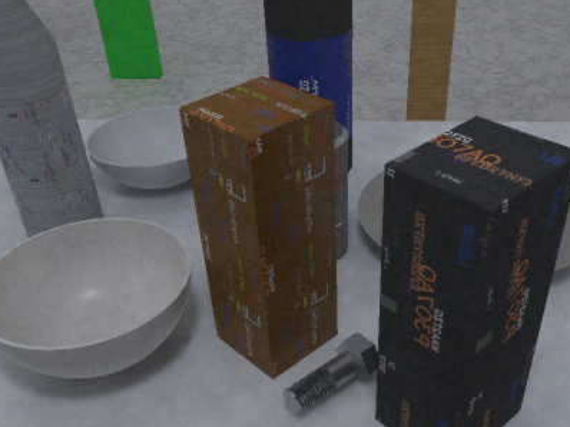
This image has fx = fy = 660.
**Question:** How far does the bolt near [334, 373] lie from the point of view of this shot in cm?
**Answer:** 46.1 cm

**Question:** Please give distance of the bowl near [142, 148] from the bolt near [334, 373]. Use cm.
**Answer:** 44.5 cm

**Question:** The bowl near [142, 148] is less than 30 cm from camera, true?
**Answer:** no

**Question:** The box near [267, 217]: less than 30 cm from camera?
**Answer:** no

**Question:** Which is closer: point [65, 218], point [287, 315]?
**Answer:** point [287, 315]

**Question:** how far away is point [83, 155] from the camera in this shot
Use cm.
**Answer:** 64.0 cm

**Question:** What distance is point [53, 145] from the camera at in cm?
**Answer:** 60.4 cm

**Question:** I want the depth gap: how far behind point [40, 29] is point [166, 151] in cm?
**Answer:** 23.3 cm

